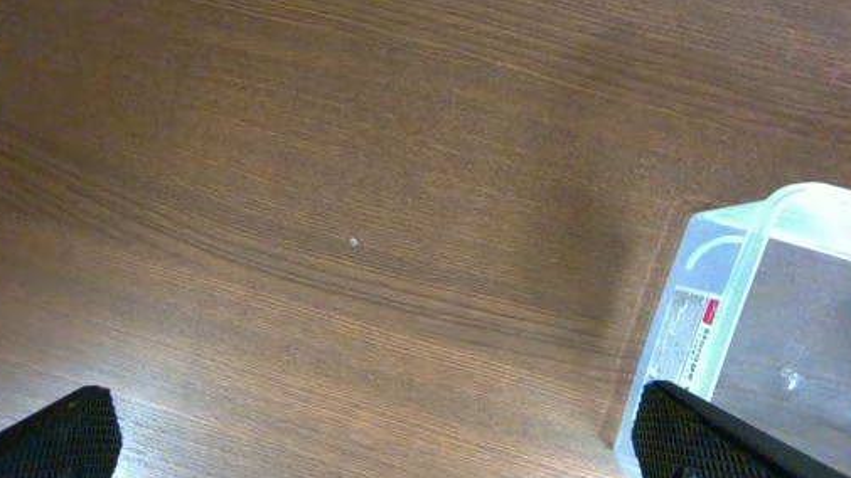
- Test item: indicate whether the container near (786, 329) is located left or right of the gripper. Reply in plain English.
- The container? right.
- How far in front of the tool tip does the container sit along the gripper's pointing direction, ignoring sideways offset? A rough figure will do. Reply in plain English.
- Around 19 centimeters forward.
